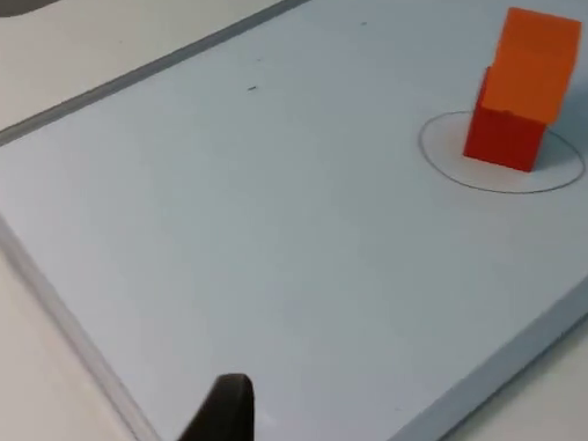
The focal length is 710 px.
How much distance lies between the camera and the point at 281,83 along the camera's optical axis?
1.974 feet

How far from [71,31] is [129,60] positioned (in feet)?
0.259

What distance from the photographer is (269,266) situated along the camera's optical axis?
0.474m

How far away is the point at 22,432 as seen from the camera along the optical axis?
0.400 m

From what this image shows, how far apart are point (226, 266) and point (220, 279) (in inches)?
0.43

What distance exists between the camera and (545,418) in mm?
407

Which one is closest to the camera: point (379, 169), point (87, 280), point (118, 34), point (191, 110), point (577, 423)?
point (577, 423)

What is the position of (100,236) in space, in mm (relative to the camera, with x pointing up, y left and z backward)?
(-11, 135, -495)

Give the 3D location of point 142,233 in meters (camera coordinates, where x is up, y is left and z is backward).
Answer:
(-0.009, 0.106, -0.496)

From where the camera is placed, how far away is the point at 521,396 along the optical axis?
41.5 centimetres

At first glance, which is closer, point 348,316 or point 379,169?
point 348,316

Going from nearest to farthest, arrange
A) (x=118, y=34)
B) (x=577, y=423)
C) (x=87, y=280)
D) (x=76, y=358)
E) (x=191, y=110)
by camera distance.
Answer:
(x=577, y=423)
(x=76, y=358)
(x=87, y=280)
(x=191, y=110)
(x=118, y=34)

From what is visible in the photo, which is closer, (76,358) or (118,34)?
(76,358)

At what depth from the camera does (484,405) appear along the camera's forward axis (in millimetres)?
412

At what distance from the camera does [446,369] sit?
0.424m

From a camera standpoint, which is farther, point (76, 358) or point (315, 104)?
point (315, 104)

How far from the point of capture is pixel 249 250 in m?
0.483

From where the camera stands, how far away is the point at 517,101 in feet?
1.573

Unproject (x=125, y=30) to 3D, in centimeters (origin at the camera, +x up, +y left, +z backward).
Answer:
(17.9, 15.9, -67.1)

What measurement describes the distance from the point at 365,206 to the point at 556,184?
13.9 cm

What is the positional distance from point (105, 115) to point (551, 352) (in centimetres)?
38.1

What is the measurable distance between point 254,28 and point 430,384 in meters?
0.384

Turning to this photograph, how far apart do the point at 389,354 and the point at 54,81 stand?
0.383 m
